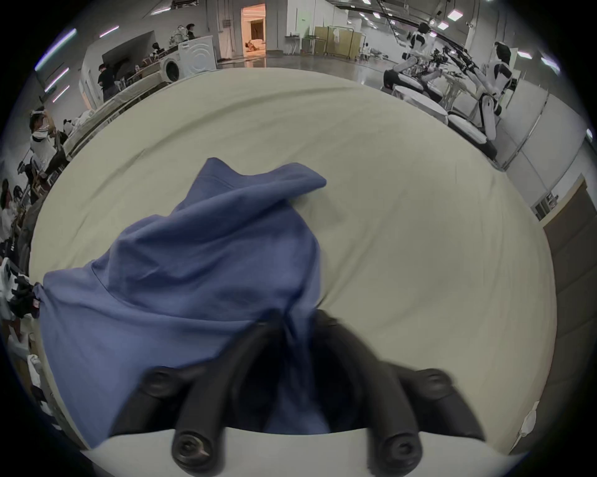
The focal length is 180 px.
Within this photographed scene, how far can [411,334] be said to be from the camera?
0.324 feet

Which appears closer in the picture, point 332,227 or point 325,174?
point 332,227

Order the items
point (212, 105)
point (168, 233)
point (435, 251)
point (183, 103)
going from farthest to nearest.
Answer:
point (183, 103) → point (212, 105) → point (435, 251) → point (168, 233)

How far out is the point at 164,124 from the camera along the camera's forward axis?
0.763 ft

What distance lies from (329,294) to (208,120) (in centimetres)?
30.6

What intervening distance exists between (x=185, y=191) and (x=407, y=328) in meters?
0.225

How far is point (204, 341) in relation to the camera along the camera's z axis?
3.17 inches

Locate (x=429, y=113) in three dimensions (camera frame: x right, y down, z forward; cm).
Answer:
(57.9, -55.3, 50.3)

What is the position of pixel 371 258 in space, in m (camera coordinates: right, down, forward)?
(0.055, 0.015, 0.126)

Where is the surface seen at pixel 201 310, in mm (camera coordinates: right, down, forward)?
(-57, 42, 87)

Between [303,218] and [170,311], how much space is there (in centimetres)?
11.5

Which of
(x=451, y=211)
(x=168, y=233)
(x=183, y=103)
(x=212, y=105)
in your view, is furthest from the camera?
(x=183, y=103)

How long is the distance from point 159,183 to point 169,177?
1.3cm

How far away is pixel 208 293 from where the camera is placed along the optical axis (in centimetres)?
9.1

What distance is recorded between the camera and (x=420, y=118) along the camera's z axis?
12.48 inches

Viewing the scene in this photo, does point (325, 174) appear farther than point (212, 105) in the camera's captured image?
No

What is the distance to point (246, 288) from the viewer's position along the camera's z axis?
0.096 metres

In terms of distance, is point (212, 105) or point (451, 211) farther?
point (212, 105)

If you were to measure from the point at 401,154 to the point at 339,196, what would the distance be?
0.143m

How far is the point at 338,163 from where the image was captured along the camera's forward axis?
176 mm

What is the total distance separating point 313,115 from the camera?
234 millimetres

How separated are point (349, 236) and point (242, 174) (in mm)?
116

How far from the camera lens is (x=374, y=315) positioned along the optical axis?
0.348 ft
